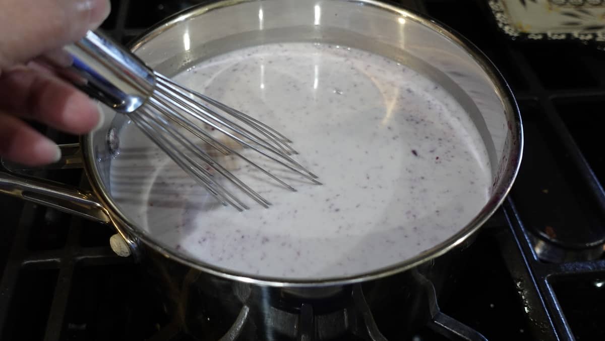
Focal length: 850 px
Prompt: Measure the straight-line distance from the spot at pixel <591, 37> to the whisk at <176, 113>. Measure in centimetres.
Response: 30.0

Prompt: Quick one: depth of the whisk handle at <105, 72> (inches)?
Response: 13.5

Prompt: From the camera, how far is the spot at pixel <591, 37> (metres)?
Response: 0.554

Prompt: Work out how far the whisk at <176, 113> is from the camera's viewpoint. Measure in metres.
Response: 0.396

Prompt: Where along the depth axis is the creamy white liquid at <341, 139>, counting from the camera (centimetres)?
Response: 47.3

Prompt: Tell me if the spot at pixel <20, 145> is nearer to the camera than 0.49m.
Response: Yes

